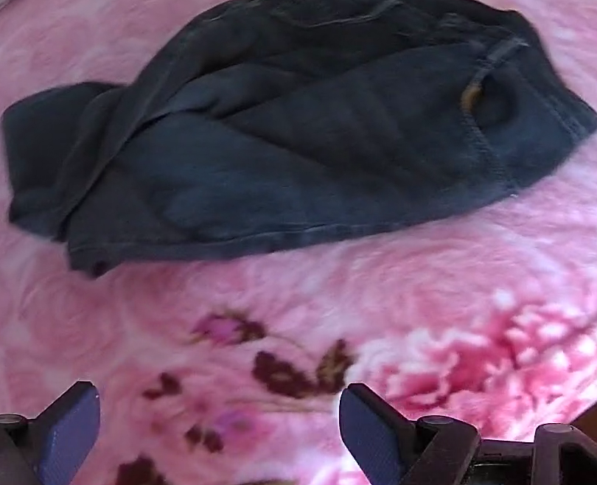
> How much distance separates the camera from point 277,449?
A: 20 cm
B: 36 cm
B: 36 cm
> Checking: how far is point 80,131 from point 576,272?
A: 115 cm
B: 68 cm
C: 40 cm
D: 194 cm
C: 40 cm
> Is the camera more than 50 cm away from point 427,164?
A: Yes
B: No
B: No
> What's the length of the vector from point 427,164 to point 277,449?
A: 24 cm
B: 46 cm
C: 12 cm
A: 24 cm
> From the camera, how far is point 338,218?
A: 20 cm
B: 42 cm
B: 42 cm
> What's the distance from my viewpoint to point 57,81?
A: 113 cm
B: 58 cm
B: 58 cm
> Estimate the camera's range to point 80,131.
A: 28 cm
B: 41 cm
B: 41 cm
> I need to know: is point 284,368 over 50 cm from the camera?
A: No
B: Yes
A: No
